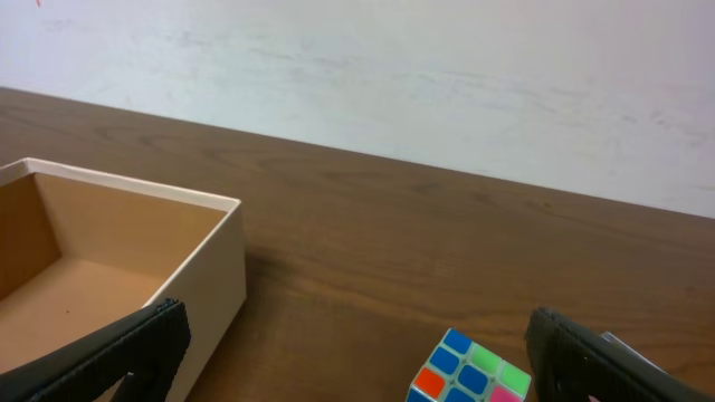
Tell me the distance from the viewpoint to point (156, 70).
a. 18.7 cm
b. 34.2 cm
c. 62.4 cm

c.

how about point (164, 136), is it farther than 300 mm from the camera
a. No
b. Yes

b.

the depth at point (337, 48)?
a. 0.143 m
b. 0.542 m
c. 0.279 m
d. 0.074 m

b.

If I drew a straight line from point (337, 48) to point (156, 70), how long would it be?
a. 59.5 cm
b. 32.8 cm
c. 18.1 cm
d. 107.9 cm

b.

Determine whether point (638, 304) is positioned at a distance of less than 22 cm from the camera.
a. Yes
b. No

b.

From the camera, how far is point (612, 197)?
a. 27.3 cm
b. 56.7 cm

b.

